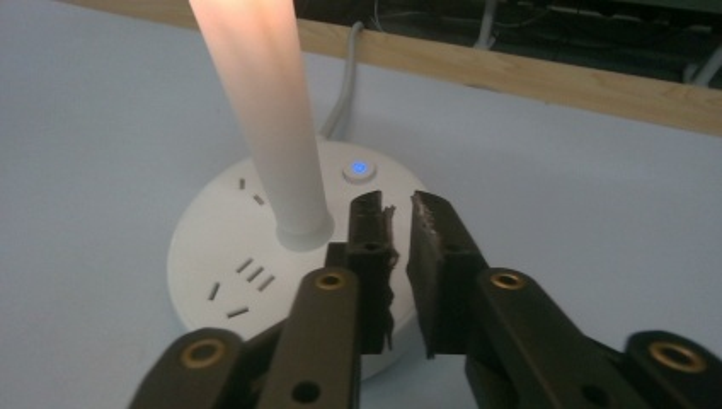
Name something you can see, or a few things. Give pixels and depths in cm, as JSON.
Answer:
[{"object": "button", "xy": [360, 167], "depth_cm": 17.7}]

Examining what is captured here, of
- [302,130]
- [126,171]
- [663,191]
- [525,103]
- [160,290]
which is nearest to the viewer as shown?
[302,130]

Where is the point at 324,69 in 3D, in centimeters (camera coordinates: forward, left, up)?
(30.1, 2.9, 11.0)

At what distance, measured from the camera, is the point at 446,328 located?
3.06 inches

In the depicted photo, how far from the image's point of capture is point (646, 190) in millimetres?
207

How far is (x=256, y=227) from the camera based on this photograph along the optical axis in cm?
15.8

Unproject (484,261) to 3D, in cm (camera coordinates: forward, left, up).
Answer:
(7.7, -2.6, -1.2)

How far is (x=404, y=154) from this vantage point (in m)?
0.23

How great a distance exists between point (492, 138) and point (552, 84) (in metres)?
0.12

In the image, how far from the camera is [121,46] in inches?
13.31

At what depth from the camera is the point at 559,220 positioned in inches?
7.70

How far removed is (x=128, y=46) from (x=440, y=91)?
28.6 cm

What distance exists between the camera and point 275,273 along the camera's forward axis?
0.14m

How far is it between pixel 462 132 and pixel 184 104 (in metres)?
0.20

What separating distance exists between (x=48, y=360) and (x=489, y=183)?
0.23 meters

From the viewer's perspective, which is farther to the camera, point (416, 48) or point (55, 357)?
point (416, 48)

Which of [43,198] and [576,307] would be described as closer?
[576,307]

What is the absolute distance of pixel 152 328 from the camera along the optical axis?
162 mm
